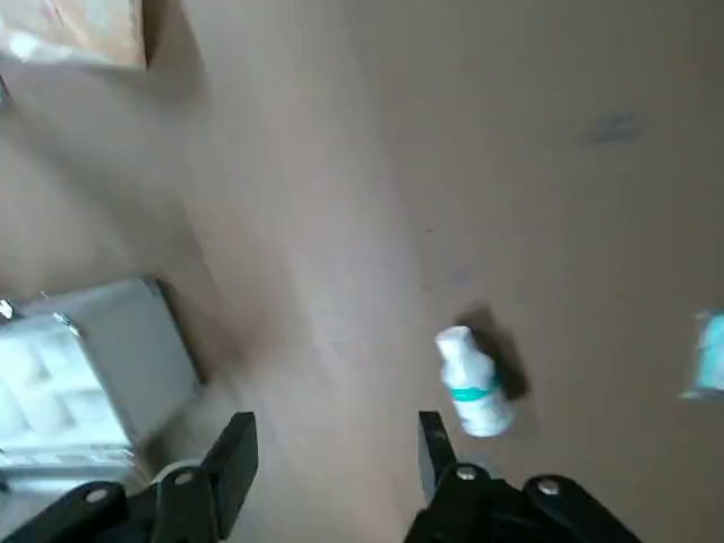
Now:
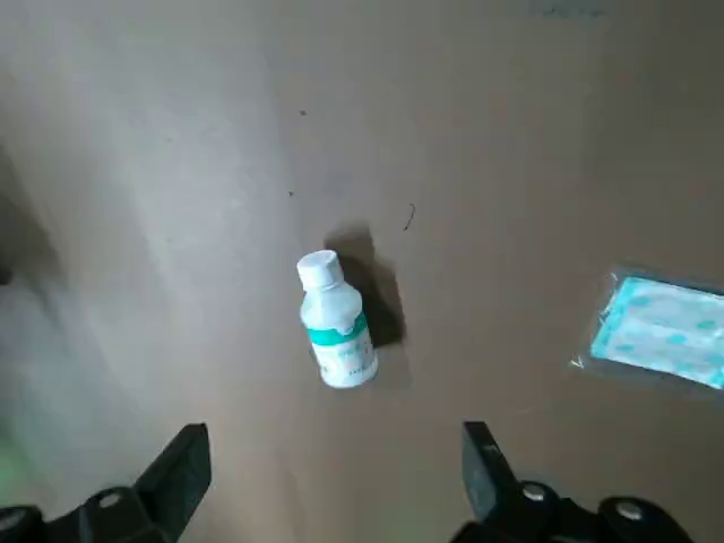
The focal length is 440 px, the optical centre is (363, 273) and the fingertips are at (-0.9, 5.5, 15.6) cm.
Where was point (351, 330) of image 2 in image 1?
[487, 387]
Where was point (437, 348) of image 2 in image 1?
[560, 396]
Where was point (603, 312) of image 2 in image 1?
[697, 349]
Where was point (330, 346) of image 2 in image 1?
[470, 402]
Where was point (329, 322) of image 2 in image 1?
[468, 383]
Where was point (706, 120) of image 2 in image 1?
out of view
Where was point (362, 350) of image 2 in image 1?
[499, 403]
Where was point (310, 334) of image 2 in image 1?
[451, 393]
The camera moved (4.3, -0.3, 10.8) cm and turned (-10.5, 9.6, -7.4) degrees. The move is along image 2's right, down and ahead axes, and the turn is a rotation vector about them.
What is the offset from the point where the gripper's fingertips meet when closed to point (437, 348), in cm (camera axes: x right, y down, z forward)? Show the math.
In image 1: (560, 396)
Lens distortion: small, but the shift is too small to rely on once the turn is undone
Depth ~ 34.6 cm
Right of the camera = (x - centre x) * depth / focal length = (437 - 363) * 34.6 / 440 = 5.8 cm
Down from the camera = (y - centre y) * depth / focal length = (348 - 273) * 34.6 / 440 = 5.9 cm
From the fingertips = (right, down, depth) - fingertips = (5.8, 5.9, 34.6) - (-0.9, 5.5, 15.6) = (6.7, 0.4, 19.0) cm
Is that point where the fingertips would close? no
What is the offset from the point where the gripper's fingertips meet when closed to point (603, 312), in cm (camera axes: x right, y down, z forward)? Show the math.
In image 1: (697, 349)
Lens distortion: small, but the shift is too small to rely on once the turn is undone
Depth ~ 30.2 cm
Right of the camera = (x - centre x) * depth / focal length = (603 - 363) * 30.2 / 440 = 16.5 cm
Down from the camera = (y - centre y) * depth / focal length = (312 - 273) * 30.2 / 440 = 2.7 cm
From the fingertips = (right, down, depth) - fingertips = (16.5, 2.7, 30.2) - (-0.9, 5.5, 15.6) = (17.4, -2.8, 14.6) cm
Is that point where the fingertips would close? no
